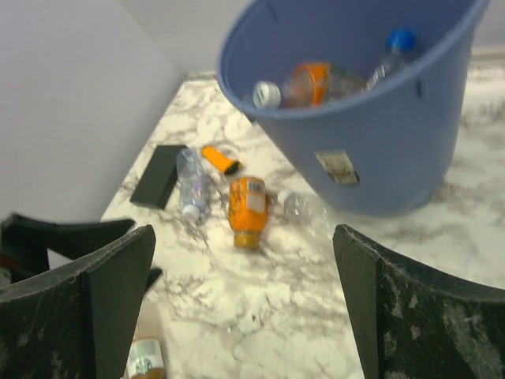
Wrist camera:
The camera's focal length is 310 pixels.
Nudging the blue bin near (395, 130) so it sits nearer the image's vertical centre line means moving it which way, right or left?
left
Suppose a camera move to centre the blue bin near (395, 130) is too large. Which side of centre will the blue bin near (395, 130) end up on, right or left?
left
